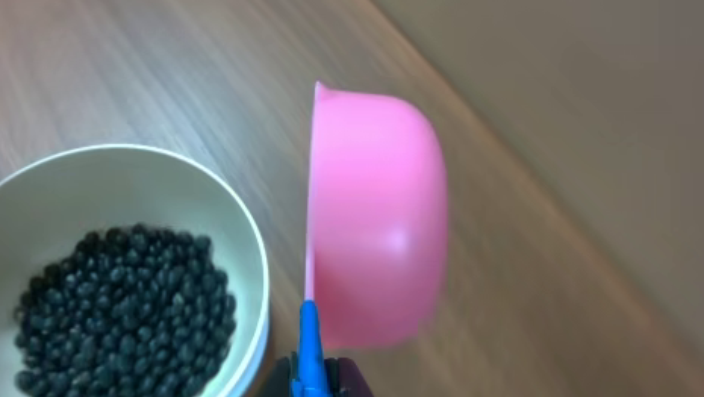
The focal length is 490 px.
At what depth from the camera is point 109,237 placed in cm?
30.2

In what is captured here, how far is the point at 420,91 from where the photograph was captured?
46.2cm

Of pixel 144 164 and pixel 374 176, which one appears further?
pixel 144 164

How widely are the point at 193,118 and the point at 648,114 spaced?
1.116 ft

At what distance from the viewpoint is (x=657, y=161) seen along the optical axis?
349mm

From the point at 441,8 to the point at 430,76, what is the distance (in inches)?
2.40

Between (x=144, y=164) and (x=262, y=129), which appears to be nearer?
(x=144, y=164)

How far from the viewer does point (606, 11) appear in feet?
1.095

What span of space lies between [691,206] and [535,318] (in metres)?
0.127

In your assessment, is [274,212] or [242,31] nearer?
[274,212]

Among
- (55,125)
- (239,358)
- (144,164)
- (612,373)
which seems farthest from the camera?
(55,125)

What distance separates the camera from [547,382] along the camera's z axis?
35.1 centimetres

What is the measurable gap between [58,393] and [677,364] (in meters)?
0.413

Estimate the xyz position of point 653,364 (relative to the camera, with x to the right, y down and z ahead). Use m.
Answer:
(0.218, 0.120, 0.369)

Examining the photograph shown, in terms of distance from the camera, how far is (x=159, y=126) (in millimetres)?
402

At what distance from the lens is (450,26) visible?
452 mm

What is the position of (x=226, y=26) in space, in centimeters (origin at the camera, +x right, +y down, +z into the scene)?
(-12.2, -16.6, 46.8)

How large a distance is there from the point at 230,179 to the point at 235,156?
2.2cm

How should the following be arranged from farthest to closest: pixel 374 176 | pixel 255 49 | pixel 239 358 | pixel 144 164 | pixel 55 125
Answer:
pixel 255 49
pixel 55 125
pixel 144 164
pixel 239 358
pixel 374 176

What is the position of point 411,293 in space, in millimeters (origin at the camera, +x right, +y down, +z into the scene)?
(15, 24, 126)

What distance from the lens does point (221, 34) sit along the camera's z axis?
0.462 metres

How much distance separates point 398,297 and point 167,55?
0.395 meters

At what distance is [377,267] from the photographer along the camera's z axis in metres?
0.123
